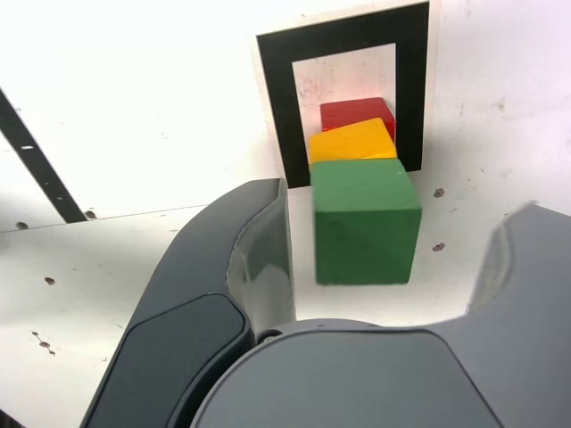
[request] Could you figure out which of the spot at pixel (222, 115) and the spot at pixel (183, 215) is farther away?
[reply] Of the spot at pixel (222, 115) and the spot at pixel (183, 215), the one with the larger depth is the spot at pixel (183, 215).
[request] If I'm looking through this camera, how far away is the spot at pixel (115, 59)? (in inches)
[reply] The camera depth at the spot at pixel (115, 59) is 8.3 inches.
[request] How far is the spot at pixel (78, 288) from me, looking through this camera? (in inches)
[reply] Relative to the camera, the spot at pixel (78, 288) sits at a depth of 13.3 inches.
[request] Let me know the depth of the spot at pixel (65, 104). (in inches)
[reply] The camera is separated from the spot at pixel (65, 104) by 9.0 inches.
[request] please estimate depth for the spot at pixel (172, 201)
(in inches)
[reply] The spot at pixel (172, 201) is at a depth of 10.7 inches.
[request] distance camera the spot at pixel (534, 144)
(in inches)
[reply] From where the picture was taken, the spot at pixel (534, 144) is about 9.3 inches away.
